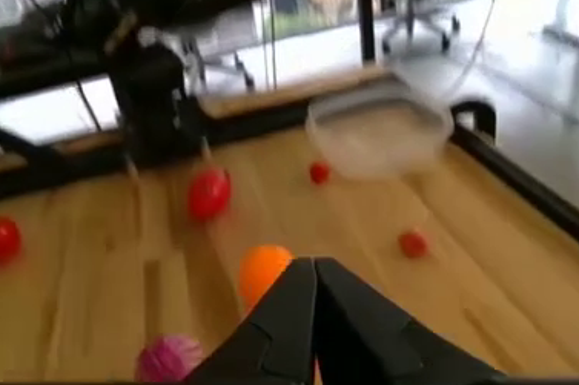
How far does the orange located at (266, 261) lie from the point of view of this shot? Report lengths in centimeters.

~44.5 centimetres

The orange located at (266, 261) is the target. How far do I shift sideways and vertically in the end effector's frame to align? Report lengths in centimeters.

1.7 centimetres left / 15.5 centimetres down

